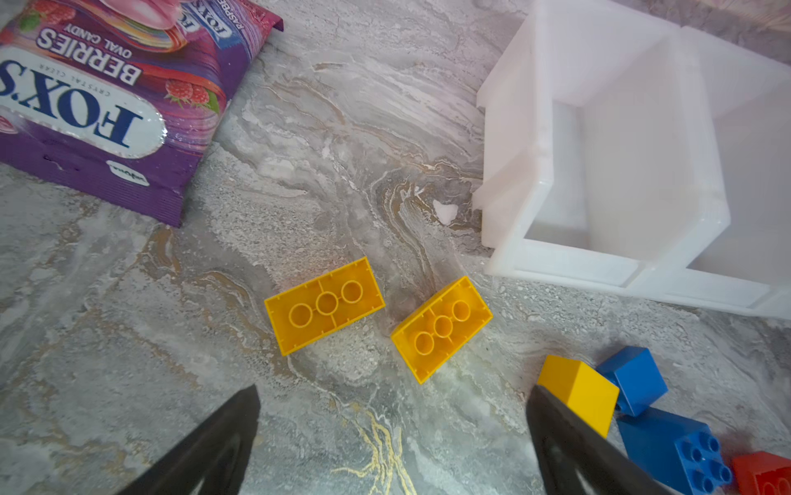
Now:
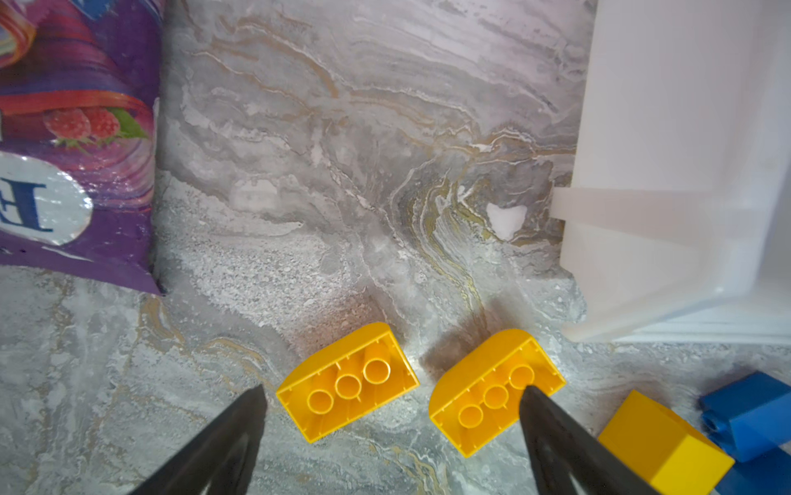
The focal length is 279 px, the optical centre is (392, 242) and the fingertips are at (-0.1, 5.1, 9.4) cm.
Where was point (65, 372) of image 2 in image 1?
[39, 288]
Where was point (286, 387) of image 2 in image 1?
[275, 295]
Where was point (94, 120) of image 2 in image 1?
[196, 92]
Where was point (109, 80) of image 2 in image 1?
[214, 77]
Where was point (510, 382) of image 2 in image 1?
[453, 315]
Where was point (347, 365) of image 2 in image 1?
[328, 284]
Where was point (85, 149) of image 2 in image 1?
[182, 104]
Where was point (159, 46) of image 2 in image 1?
[243, 75]
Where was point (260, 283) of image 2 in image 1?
[264, 230]
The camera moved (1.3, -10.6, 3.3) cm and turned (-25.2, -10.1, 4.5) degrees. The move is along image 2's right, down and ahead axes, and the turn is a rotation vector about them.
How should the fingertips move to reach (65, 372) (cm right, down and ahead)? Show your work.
Same point in image 1: (39, 288)
Lens distortion: small
Corrected for the turn = (39, 288) rotated by (25.2, 10.1, -4.5) degrees = (142, 187)
Parallax in y = 187 - 372 = -185 px
Pixels from centre = 187 - 242 = -55 px
Depth = (focal length * move down - pixels from centre * move ahead) / parallax = (279 * (-10.6) - (-55) * 3.3) / (-185) = (-2957.4 - (-181.5)) / (-185) = -2775.9 / (-185) = 15.0 cm
Right of the camera ≈ -17.7 cm
Down from the camera ≈ 6.6 cm
From the fingertips = (right, down, depth) - fingertips = (-17.7, 6.6, 15.0) - (-0.1, 5.1, 9.4) = (-17.6, 1.5, 5.6) cm
Between the fingers? no
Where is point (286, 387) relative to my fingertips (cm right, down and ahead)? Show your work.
Same point in image 1: (275, 295)
Lens distortion: small
Corrected for the turn = (275, 295) rotated by (25.2, 10.1, -4.5) degrees = (329, 177)
Parallax in y = 177 - 387 = -210 px
Pixels from centre = 177 - 242 = -65 px
Depth = (focal length * move down - pixels from centre * move ahead) / parallax = (279 * (-10.6) - (-65) * 3.3) / (-210) = (-2957.4 - (-214.5)) / (-210) = -2742.9 / (-210) = 13.1 cm
Right of the camera ≈ -5.0 cm
Down from the camera ≈ 6.4 cm
From the fingertips = (right, down, depth) - fingertips = (-5.0, 6.4, 13.1) - (-0.1, 5.1, 9.4) = (-4.9, 1.3, 3.7) cm
Between the fingers? no
